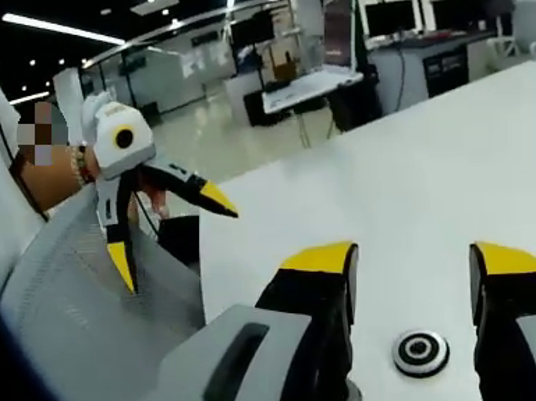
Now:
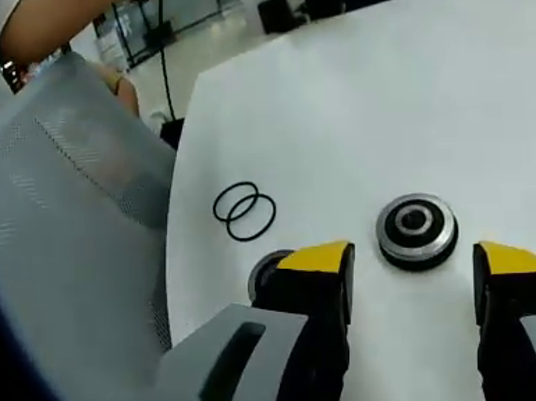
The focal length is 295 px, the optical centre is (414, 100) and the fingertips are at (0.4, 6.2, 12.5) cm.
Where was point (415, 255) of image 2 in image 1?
[421, 369]
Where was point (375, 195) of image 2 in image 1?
[386, 327]
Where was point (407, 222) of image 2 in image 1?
[413, 349]
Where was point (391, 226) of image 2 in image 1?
[402, 352]
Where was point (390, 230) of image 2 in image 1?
[401, 354]
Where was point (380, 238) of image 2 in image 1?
[395, 359]
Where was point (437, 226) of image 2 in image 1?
[435, 349]
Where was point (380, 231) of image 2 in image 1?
[395, 356]
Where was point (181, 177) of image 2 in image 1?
[211, 302]
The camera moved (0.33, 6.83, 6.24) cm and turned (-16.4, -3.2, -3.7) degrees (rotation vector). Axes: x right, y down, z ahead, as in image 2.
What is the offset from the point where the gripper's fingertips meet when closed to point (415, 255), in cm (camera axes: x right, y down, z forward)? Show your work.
In image 1: (421, 369)
Lens distortion: too large to triangulate
Depth ≈ 12.8 cm
Right of the camera ≈ 0.1 cm
Down from the camera ≈ 7.5 cm
From the fingertips = (right, down, depth) - fingertips = (0.1, 7.5, 12.8) - (0.4, 6.2, 12.5) = (-0.3, 1.3, 0.3) cm
Between the fingers? maybe
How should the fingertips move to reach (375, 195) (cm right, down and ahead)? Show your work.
In image 1: (386, 327)
Lens distortion: too large to triangulate
Depth ≈ 18.5 cm
Right of the camera ≈ -2.5 cm
Down from the camera ≈ 6.3 cm
From the fingertips = (right, down, depth) - fingertips = (-2.5, 6.3, 18.5) - (0.4, 6.2, 12.5) = (-2.9, 0.1, 6.0) cm
Between the fingers? no
